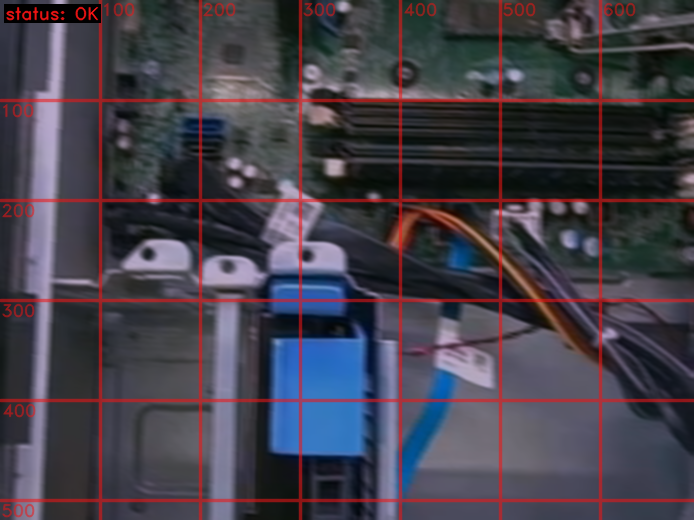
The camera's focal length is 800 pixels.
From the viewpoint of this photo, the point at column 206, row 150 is 32.3 centimeters away.
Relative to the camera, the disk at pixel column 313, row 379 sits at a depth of 18.0 centimeters.
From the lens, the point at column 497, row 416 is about 34.6 centimeters away.
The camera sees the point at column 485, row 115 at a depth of 33.3 centimeters.
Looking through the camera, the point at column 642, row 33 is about 34.1 centimeters away.
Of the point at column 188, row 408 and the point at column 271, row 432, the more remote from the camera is the point at column 188, row 408.
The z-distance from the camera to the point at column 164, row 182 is 29.9 centimeters.
